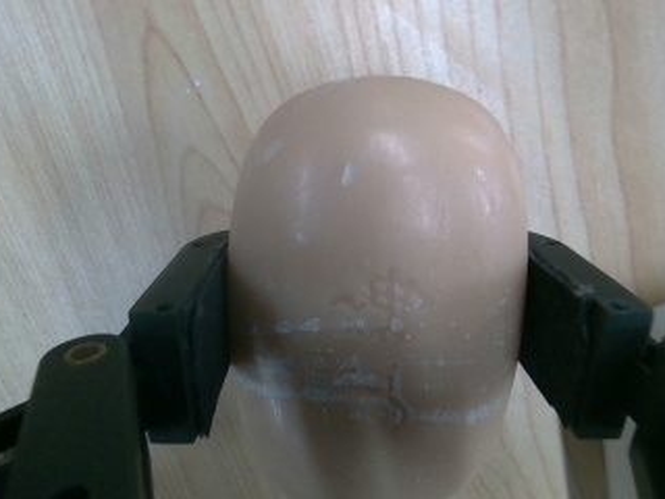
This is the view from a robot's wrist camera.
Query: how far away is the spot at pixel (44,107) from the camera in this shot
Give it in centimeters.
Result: 11.7 centimeters
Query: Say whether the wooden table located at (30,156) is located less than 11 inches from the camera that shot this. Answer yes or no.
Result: Yes
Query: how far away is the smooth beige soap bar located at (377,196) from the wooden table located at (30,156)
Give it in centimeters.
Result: 10.3 centimeters
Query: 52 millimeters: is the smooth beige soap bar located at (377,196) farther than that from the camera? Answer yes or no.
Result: Yes
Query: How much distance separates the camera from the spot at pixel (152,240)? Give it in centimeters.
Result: 12.6 centimeters
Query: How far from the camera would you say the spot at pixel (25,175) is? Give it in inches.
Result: 4.8 inches
